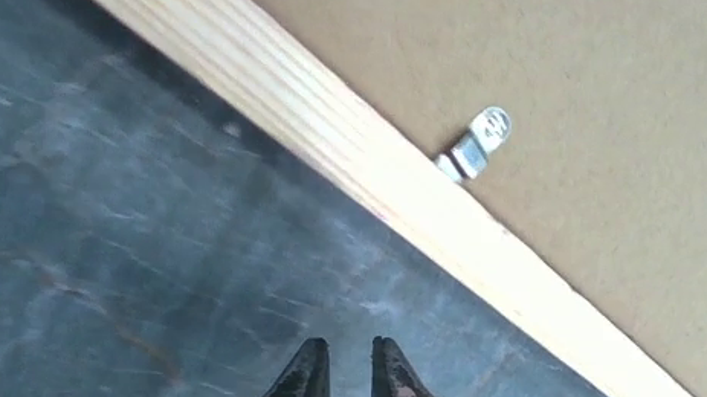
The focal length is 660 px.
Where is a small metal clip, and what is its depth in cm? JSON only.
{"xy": [461, 161], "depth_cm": 14.1}
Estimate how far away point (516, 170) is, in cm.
15.1
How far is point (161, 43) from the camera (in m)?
0.101
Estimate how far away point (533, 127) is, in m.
0.148
